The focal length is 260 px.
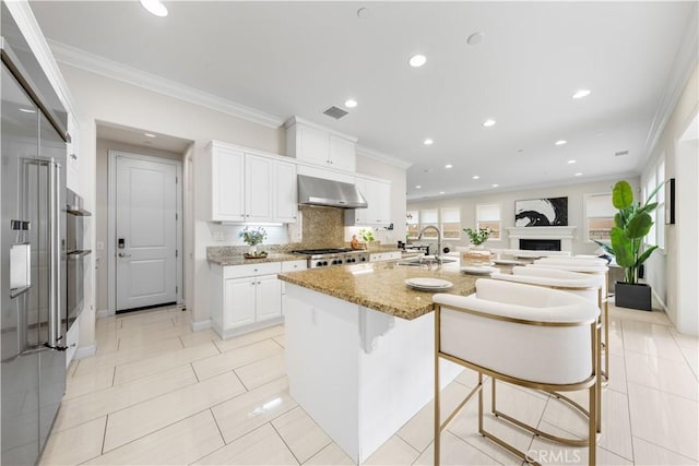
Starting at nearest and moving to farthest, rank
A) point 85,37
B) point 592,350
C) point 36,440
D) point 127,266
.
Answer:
1. point 592,350
2. point 36,440
3. point 85,37
4. point 127,266

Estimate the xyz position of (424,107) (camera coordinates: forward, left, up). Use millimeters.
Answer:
(3551, -1024, 1718)

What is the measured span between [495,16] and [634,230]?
4.07m

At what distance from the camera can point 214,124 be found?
11.2 ft

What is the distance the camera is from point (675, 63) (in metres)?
2.56

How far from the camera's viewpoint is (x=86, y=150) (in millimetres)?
2590

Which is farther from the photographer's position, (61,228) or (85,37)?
(85,37)

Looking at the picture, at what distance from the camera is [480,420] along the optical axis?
1.54 m

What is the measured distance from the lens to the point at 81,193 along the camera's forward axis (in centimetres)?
256

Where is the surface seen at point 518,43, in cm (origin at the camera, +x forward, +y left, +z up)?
(230, -150, 169)

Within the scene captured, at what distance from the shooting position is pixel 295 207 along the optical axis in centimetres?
387

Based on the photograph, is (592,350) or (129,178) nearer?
(592,350)

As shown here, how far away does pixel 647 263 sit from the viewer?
5.56m

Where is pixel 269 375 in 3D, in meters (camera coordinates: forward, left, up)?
(2.21, 0.68, -1.22)

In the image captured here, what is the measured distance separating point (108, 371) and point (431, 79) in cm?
424

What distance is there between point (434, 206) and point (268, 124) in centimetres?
920

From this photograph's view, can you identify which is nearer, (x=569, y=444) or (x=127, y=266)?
(x=569, y=444)

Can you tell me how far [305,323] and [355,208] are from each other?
127 inches

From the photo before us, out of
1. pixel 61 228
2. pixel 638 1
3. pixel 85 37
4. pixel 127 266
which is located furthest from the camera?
pixel 127 266

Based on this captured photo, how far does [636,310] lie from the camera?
400cm

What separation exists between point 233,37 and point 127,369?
10.1ft

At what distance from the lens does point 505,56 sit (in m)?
2.48

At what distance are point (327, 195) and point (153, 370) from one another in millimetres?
2857
